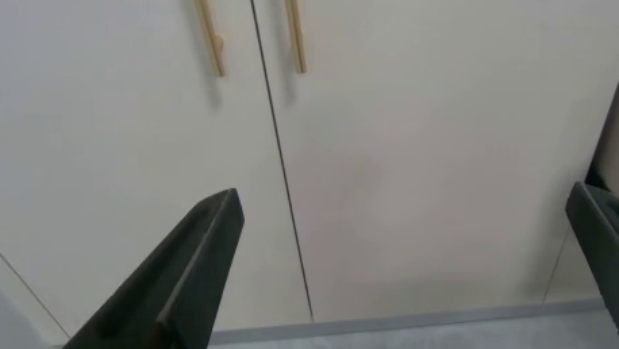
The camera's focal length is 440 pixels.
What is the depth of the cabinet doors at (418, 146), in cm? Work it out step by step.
Actual size: about 38.3 cm
Edge pixels: (281, 146), (595, 146)
Apparent size = 595 - 281 = 314 px
Distance = focal length * actual size / apparent size = 440 * 38.3 / 314 = 53.7 cm
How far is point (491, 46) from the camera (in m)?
0.444
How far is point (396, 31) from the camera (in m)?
0.421
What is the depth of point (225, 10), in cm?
38.8
